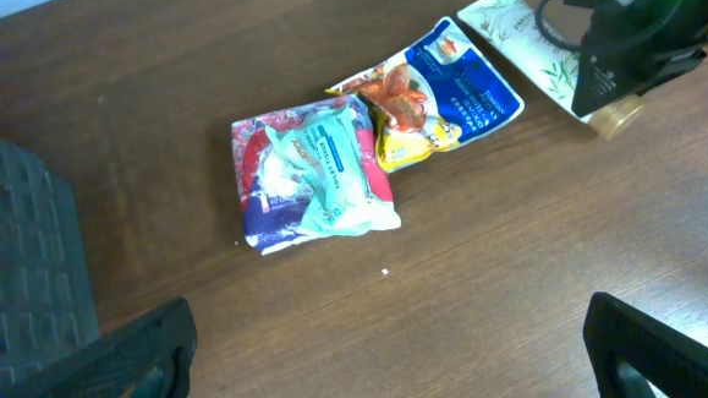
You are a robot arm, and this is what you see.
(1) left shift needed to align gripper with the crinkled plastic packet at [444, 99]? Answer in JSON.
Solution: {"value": false}
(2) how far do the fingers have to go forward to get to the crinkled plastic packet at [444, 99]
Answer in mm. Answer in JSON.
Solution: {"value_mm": 321}
